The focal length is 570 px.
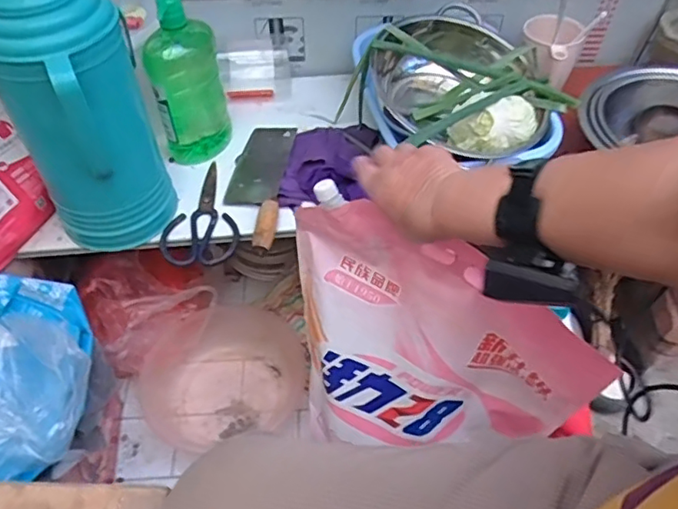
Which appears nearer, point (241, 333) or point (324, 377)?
point (324, 377)

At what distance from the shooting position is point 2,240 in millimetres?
728

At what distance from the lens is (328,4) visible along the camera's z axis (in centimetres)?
91.2

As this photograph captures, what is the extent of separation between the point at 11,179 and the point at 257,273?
17.87 inches

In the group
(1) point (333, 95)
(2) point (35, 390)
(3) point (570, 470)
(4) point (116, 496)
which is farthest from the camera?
(1) point (333, 95)

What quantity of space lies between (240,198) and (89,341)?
0.27m

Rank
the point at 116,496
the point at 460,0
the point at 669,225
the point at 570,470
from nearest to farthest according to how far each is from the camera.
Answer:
the point at 669,225
the point at 570,470
the point at 116,496
the point at 460,0

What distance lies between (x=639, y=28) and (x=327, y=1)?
529 mm

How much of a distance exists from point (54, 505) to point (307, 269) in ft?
1.22

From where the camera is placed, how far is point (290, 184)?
81.7cm

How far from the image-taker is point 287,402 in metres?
0.96

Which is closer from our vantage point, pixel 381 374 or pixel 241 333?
pixel 381 374

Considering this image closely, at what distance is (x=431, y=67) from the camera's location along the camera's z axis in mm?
817

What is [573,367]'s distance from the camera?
0.56 meters

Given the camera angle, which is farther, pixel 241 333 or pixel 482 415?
pixel 241 333

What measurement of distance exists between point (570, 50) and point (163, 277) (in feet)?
2.38

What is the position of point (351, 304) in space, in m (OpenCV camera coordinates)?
(0.016, 0.062, 0.709)

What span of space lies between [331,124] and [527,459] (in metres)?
0.63

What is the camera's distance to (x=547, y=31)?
92.7 cm

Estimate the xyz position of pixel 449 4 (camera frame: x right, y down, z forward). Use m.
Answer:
(0.165, -0.374, 0.843)

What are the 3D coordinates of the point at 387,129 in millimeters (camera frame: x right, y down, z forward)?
(67, -172, 779)

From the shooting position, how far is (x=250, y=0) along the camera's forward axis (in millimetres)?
901

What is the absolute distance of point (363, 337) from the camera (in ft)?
2.33
